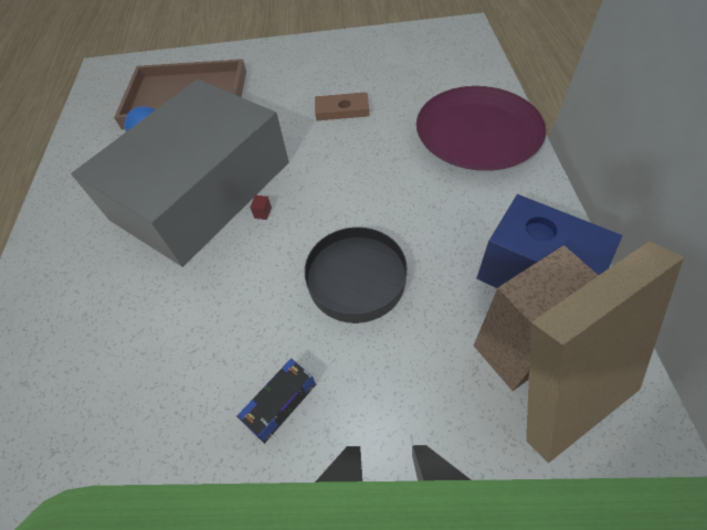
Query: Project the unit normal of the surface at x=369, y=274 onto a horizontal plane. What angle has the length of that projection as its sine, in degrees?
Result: 0
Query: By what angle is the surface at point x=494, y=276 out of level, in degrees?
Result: 90
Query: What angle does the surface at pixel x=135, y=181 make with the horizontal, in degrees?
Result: 0
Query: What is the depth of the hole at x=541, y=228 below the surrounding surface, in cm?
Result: 1.0
